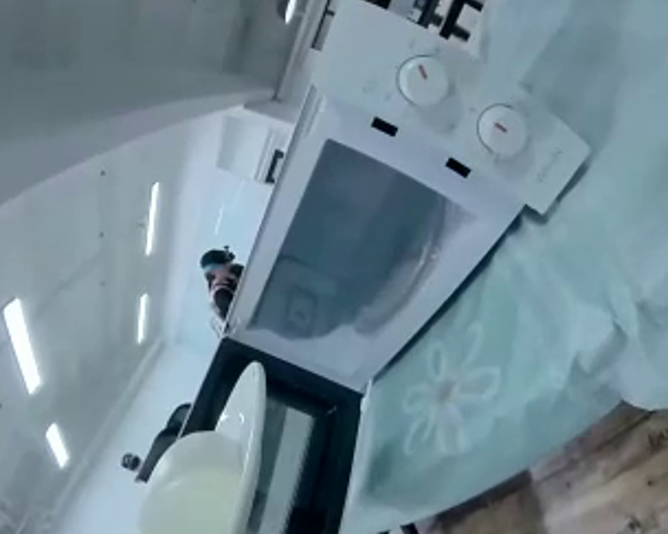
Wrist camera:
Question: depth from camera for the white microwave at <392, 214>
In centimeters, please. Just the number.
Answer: 38.5

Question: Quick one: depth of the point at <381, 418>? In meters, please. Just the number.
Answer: 0.439

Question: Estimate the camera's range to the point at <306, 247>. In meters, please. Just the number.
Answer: 0.415

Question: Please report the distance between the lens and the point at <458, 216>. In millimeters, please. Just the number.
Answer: 374

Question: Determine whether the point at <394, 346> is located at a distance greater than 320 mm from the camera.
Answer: Yes.

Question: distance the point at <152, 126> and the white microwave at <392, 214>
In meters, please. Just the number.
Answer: 2.567

